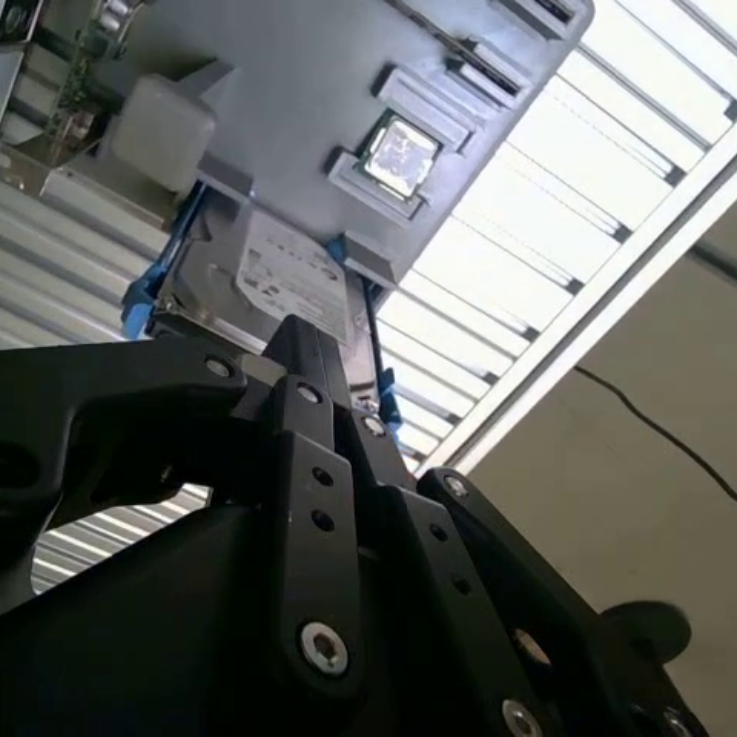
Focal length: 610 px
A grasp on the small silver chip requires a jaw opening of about 3.5 centimeters.
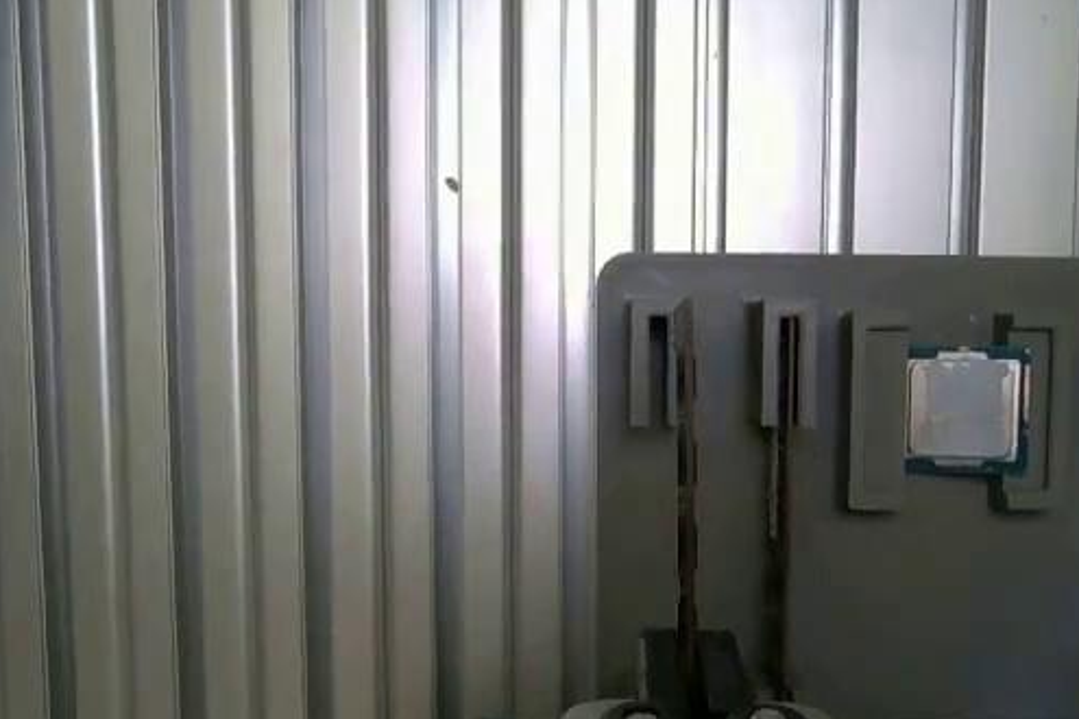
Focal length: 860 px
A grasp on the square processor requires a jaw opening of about 3.3 centimeters.
